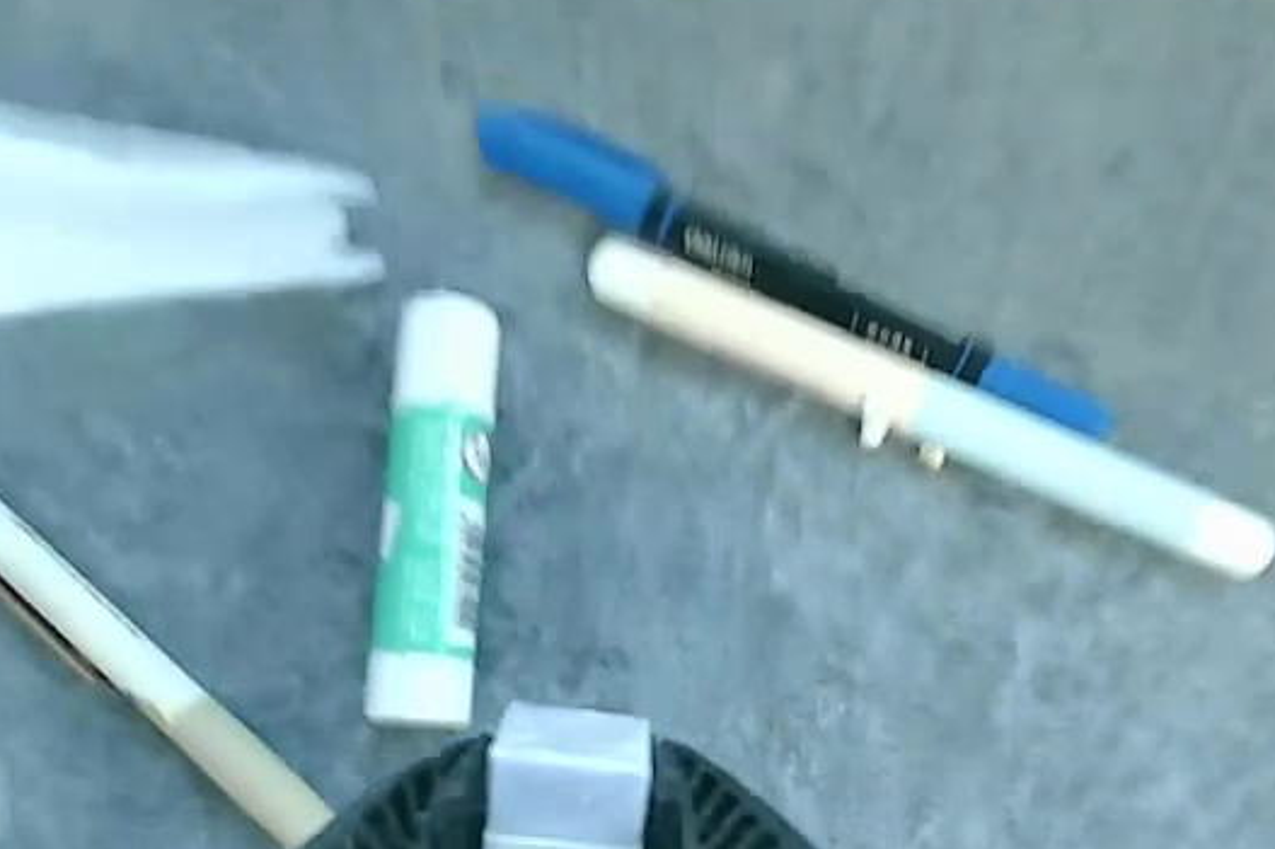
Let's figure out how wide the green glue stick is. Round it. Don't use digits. Two centimetres.
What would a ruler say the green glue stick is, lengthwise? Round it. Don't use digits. Eight centimetres.
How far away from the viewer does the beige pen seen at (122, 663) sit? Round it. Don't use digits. Twenty-one centimetres.
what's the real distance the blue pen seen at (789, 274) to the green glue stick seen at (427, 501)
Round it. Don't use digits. Nine centimetres.
